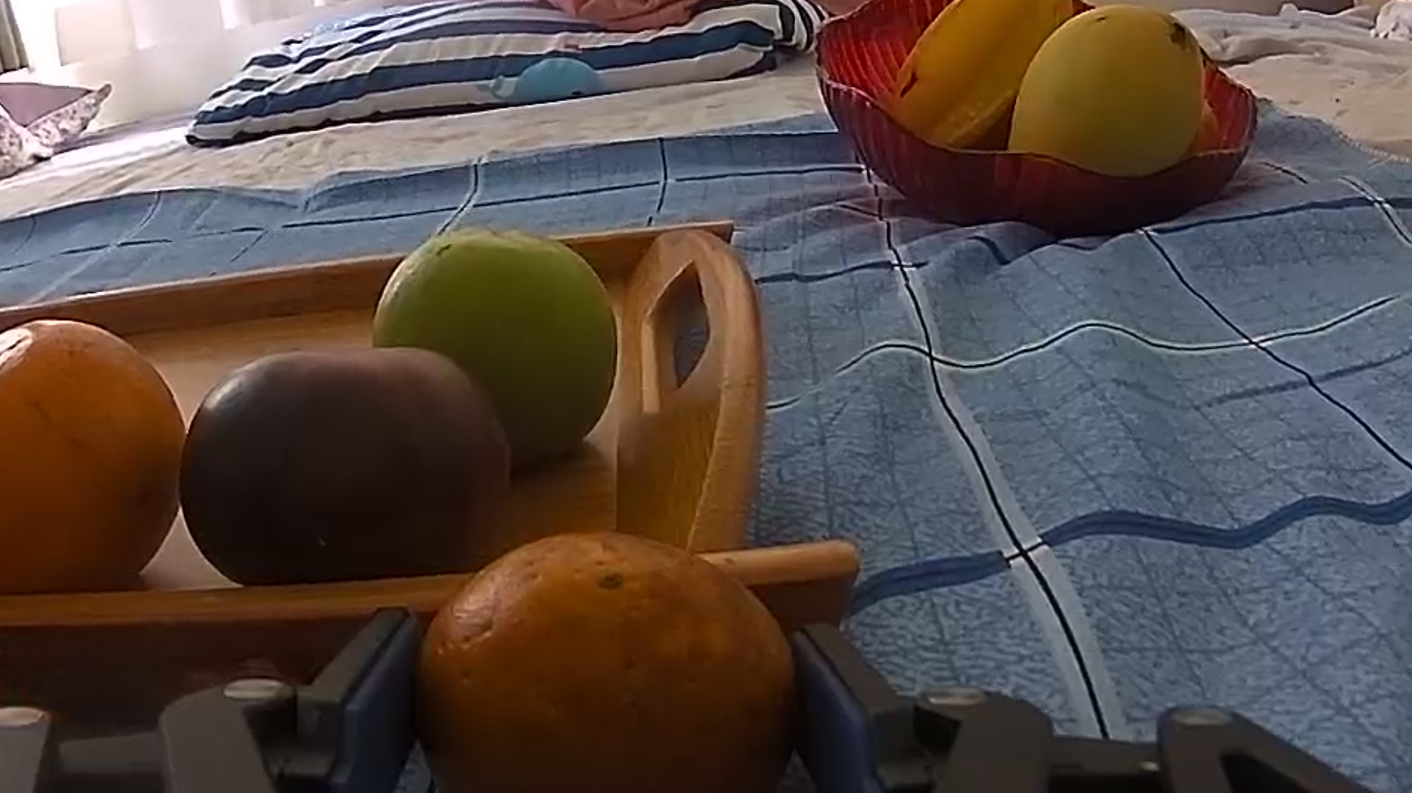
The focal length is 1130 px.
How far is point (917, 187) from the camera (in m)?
0.474
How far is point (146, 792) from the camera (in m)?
0.090
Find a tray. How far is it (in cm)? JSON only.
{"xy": [100, 643], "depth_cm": 18.5}
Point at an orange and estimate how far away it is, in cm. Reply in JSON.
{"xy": [602, 697], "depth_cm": 11.9}
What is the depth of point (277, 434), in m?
0.201
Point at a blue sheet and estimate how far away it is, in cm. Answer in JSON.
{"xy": [1346, 459], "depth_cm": 22.1}
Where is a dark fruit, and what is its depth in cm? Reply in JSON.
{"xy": [325, 465], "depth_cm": 19.6}
